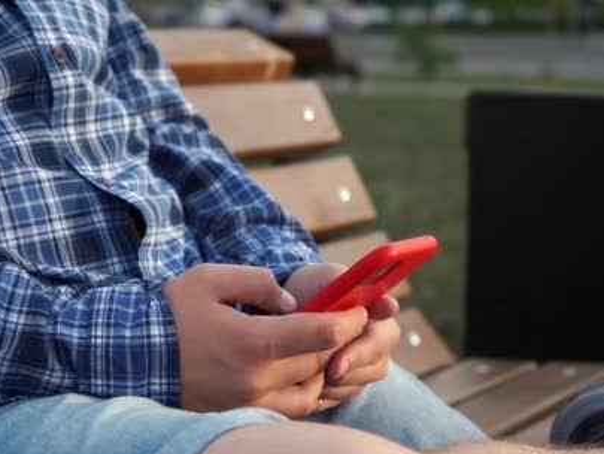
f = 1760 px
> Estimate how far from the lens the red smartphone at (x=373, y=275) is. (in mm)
1300 mm
